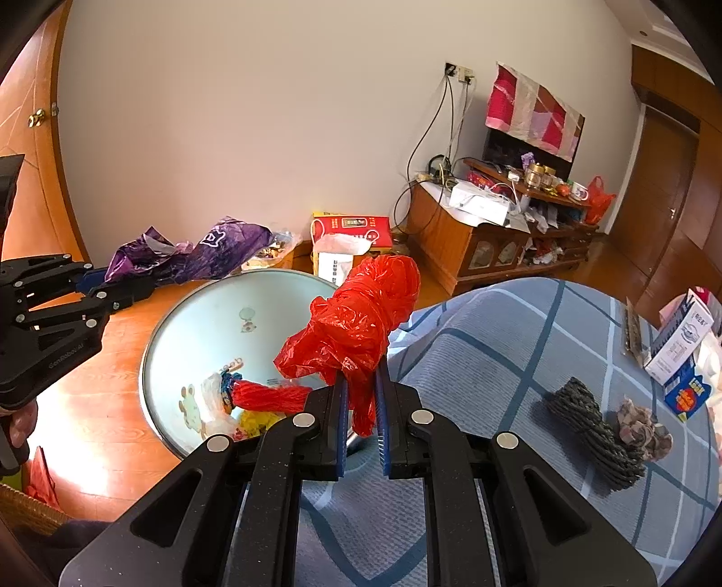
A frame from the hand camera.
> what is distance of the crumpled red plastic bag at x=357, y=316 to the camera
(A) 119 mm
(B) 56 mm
A
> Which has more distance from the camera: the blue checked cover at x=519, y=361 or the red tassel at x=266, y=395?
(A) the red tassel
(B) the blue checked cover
A
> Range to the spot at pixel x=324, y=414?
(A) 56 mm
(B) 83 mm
B
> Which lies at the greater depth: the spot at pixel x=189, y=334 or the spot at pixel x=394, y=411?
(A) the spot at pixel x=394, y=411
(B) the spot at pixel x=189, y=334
B
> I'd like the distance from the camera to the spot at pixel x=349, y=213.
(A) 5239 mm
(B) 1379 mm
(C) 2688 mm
B
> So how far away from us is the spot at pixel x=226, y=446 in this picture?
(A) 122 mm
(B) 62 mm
B
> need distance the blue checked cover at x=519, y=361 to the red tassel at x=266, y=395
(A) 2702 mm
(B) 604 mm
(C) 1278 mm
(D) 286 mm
D
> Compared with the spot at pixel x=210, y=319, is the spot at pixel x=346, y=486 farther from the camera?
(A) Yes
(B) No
B
